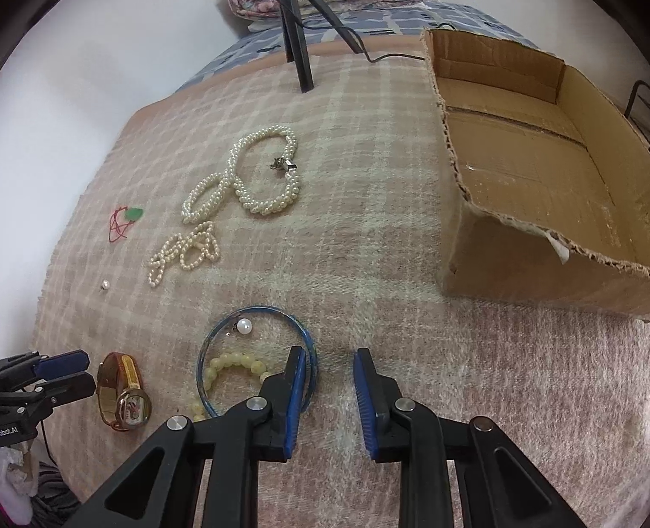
> Report the depth value at the spot at pixel (429,90).
a) 30.8 centimeters b) 13.4 centimeters c) 20.3 centimeters
c)
> Relative to the camera, is the spot at pixel (228,386) farther off than the spot at pixel (116,245)?
a) No b) Yes
a)
> From the camera, how far is the spot at pixel (518,276)?
a) 4.4 centimeters b) 7.8 centimeters c) 2.5 centimeters
b)
> How far is it from the spot at pixel (429,90) over to the spot at pixel (228,386)?
a) 211.9 centimeters b) 109.9 centimeters c) 57.0 centimeters d) 29.6 centimeters
d)
> Tell me: the spot at pixel (493,186) or the spot at pixel (251,201), which is nearer the camera?
a) the spot at pixel (493,186) b) the spot at pixel (251,201)
a)
> Estimate the distance from the camera to the spot at pixel (341,498).
a) 16.7 centimeters b) 8.6 centimeters
b)
